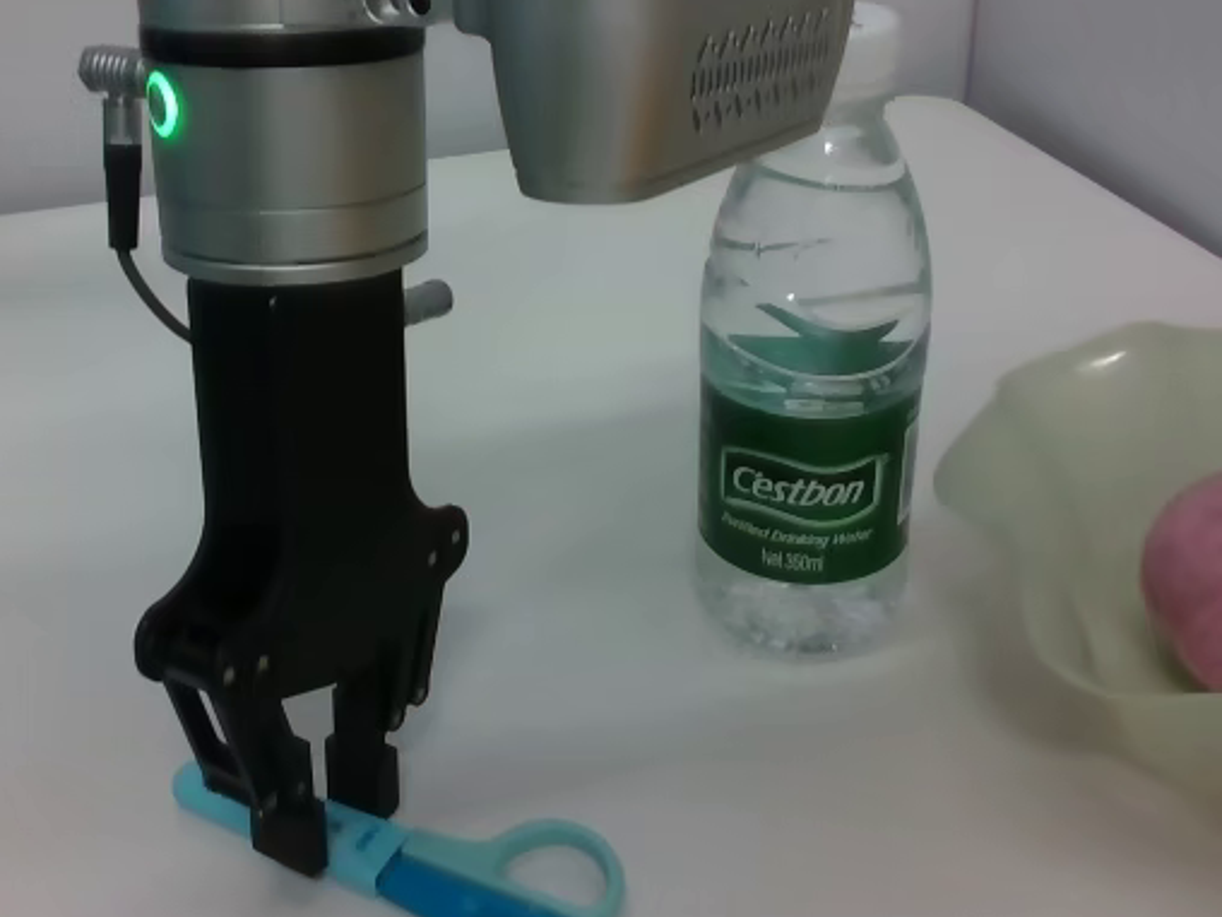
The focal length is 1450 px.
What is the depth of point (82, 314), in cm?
65.7
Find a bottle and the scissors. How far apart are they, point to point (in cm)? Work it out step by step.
Bottle: at (807, 393), depth ≈ 37.5 cm
Scissors: at (489, 891), depth ≈ 34.5 cm
Difference across the image ≈ 14.3 cm
Depth difference = 37.5 − 34.5 = 3.0 cm
Total distance = √(difference across the image² + depth difference²) = √(14.3² + 3.0²) = 14.6 cm
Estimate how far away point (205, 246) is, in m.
0.286
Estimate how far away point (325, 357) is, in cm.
29.4
